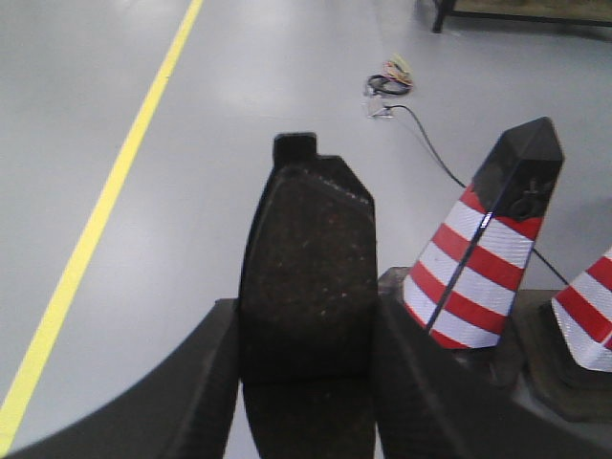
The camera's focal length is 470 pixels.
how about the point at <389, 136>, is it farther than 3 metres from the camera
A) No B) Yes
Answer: A
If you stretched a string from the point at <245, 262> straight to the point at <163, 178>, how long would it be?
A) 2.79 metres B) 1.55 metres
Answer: B
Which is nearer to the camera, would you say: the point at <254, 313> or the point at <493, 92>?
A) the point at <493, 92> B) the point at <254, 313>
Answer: B
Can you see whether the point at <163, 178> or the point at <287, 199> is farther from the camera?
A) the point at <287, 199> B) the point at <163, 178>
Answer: B
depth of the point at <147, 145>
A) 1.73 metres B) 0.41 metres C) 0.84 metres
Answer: A
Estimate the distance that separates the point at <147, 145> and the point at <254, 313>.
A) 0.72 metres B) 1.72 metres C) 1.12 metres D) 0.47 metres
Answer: B
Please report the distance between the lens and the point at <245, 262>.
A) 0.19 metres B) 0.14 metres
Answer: B
